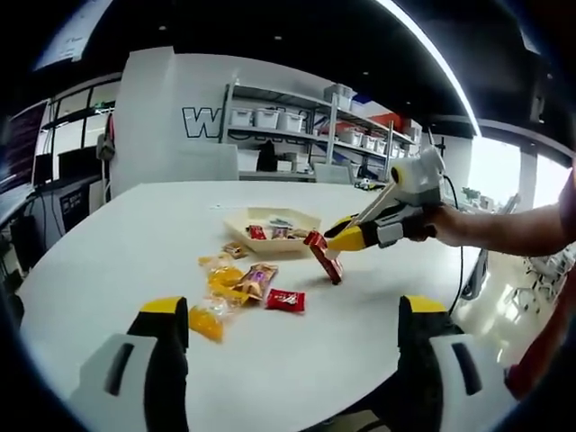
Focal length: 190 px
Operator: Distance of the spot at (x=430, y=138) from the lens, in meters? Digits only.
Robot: 1.517
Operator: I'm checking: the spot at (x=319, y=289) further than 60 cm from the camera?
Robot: no
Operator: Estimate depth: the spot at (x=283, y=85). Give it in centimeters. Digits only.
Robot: 263.9
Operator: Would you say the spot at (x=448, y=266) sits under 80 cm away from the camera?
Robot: yes
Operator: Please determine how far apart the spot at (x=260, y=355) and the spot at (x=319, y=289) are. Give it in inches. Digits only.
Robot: 5.3
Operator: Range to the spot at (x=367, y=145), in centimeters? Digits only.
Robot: 308.3
